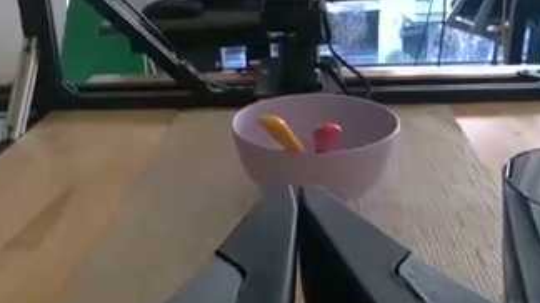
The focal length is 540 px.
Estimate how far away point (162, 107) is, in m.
0.770
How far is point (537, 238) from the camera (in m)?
0.264
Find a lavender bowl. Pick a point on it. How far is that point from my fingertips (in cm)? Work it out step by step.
Where the fingertips would meet: pixel (300, 205), depth ≈ 10.9 cm
Lavender bowl: pixel (345, 170), depth ≈ 43.2 cm
Ahead = object depth − fingertip depth = 43.2 − 10.9 = 32.3 cm
Right of the fingertips ≈ 6.8 cm
Down from the fingertips ≈ 2.7 cm
Distance = √(ahead² + right² + down²) = √(32.3² + 6.8² + 2.7²) = 33.1 cm
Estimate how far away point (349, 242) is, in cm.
7.8
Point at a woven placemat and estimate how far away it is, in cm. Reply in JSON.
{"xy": [430, 203], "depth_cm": 48.0}
